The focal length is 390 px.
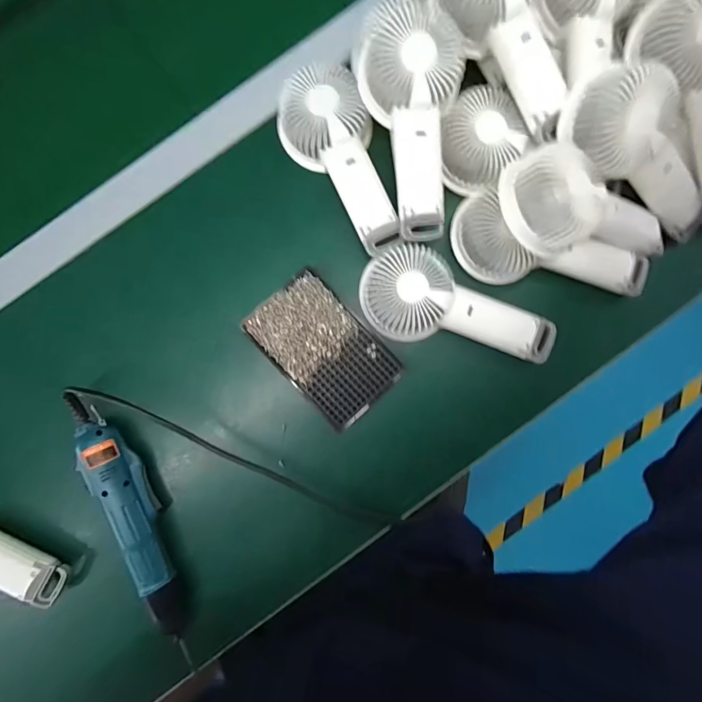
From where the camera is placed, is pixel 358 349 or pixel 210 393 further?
pixel 210 393

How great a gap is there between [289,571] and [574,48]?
1.810 ft

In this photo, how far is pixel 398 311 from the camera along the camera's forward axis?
13.61 inches

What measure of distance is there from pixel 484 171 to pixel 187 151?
0.968 feet

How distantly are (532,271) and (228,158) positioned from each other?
0.32 metres

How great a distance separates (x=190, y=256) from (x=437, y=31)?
0.31 metres

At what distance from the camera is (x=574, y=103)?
0.32 m

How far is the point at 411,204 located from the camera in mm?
344

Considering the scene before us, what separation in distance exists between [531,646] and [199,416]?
14.22 inches

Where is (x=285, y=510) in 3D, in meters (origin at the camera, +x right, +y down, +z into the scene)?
(-0.070, 0.170, 0.413)

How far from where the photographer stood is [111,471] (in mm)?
342

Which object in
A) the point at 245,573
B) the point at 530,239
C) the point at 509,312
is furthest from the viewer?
the point at 245,573

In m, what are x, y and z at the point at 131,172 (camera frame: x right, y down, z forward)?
(-0.219, -0.178, 0.386)

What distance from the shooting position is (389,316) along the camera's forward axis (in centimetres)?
34.8

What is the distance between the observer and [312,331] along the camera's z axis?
362 mm

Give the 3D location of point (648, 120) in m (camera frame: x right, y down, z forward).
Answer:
(0.235, -0.182, 0.305)

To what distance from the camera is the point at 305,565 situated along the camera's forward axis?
397 mm

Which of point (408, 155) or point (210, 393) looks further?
point (210, 393)

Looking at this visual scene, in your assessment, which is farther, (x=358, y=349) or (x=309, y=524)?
(x=309, y=524)

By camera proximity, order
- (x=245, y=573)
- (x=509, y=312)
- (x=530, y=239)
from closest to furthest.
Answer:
1. (x=530, y=239)
2. (x=509, y=312)
3. (x=245, y=573)

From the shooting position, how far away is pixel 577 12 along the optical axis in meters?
0.32

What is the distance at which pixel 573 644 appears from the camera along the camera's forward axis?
0.28 m

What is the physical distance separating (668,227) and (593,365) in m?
0.15
